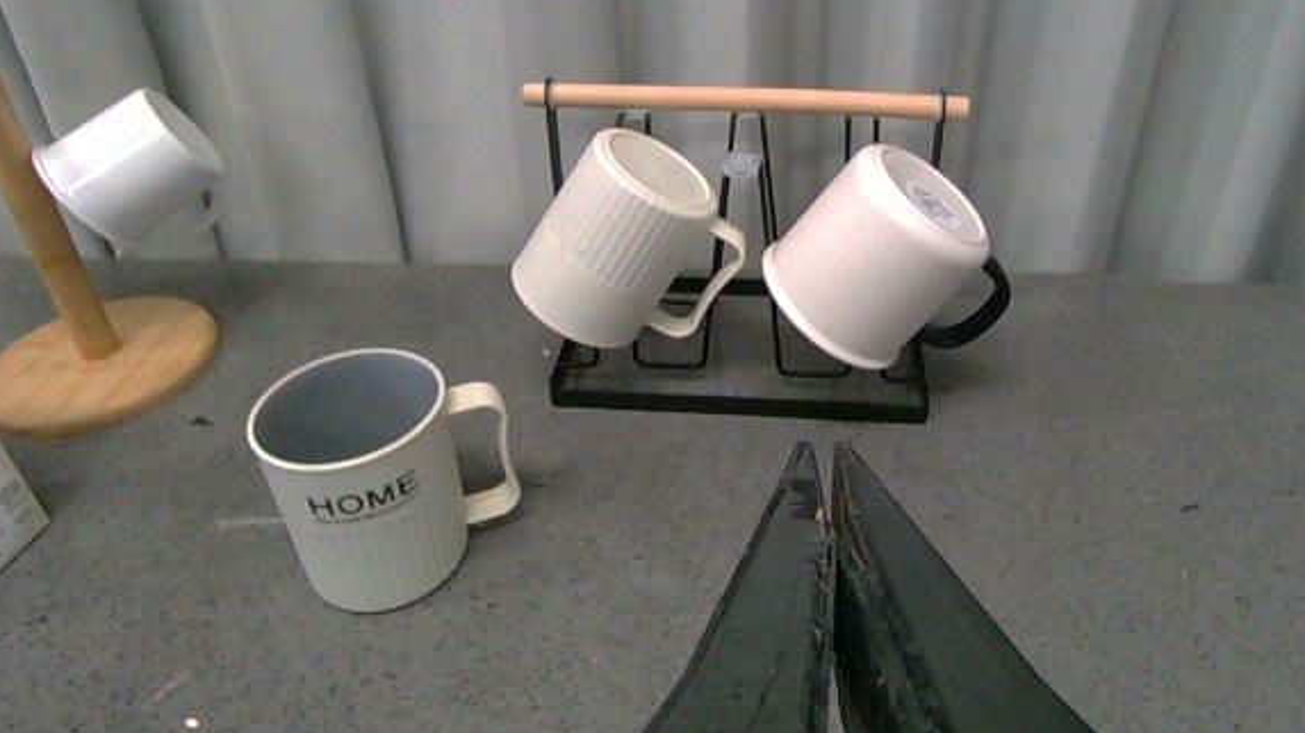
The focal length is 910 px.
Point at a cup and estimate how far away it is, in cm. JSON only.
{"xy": [388, 456], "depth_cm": 37.0}
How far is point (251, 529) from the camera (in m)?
0.46
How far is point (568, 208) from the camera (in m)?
0.48
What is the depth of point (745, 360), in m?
0.58
